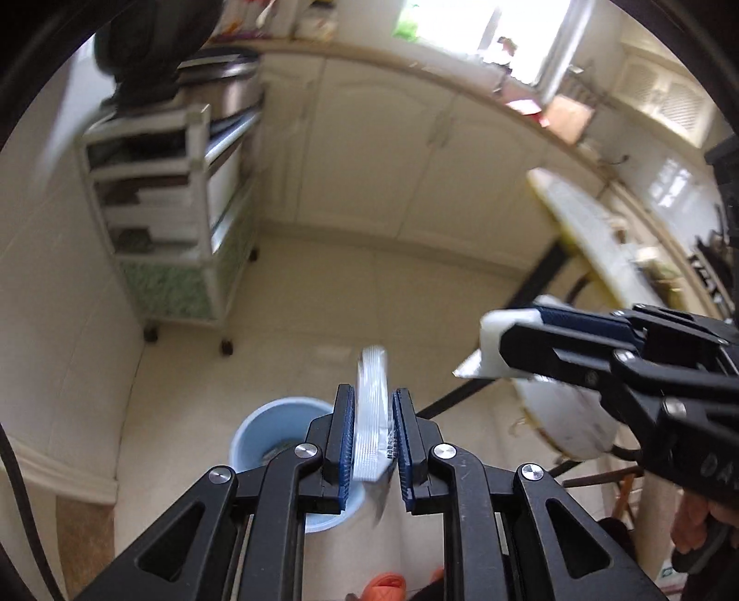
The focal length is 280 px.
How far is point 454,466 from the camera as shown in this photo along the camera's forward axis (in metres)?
0.07

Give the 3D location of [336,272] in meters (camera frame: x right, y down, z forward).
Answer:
(-0.138, -0.194, 1.086)

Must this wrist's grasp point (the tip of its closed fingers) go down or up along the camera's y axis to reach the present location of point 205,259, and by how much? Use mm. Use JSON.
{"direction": "up", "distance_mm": 183}

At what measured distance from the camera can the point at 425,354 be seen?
985 millimetres

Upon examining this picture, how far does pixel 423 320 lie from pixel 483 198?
531mm

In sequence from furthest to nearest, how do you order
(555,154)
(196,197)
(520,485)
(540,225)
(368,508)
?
(540,225), (555,154), (368,508), (196,197), (520,485)

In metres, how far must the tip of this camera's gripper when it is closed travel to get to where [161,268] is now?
0.70

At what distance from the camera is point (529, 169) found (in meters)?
0.89

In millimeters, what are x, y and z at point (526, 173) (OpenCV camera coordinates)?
(577, -576, 905)

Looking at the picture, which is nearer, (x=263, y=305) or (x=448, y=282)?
(x=263, y=305)

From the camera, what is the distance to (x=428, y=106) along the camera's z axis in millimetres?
720

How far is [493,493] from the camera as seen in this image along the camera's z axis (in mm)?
66

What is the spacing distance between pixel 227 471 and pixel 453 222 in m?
1.19

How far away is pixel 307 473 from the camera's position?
0.07 meters

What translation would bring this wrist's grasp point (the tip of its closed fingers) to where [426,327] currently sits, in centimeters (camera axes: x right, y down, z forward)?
(18.7, -2.6, 92.3)

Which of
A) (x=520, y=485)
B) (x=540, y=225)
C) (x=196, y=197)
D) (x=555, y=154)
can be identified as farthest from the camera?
(x=540, y=225)

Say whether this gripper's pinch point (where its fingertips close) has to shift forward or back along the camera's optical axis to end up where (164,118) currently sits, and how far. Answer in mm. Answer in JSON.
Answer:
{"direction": "forward", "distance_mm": 163}

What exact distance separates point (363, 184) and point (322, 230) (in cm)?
25.7

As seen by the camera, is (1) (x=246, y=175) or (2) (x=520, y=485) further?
(1) (x=246, y=175)

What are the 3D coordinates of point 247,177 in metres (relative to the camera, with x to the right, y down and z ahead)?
(-0.381, -0.445, 0.754)

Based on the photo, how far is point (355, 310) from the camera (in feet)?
3.32

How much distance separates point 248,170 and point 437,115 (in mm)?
610

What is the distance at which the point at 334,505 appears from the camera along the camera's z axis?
0.222 ft

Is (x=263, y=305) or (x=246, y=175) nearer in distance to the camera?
(x=246, y=175)

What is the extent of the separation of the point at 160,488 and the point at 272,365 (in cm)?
49.5

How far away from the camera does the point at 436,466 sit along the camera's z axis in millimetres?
76

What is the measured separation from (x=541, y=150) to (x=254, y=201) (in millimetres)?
1037
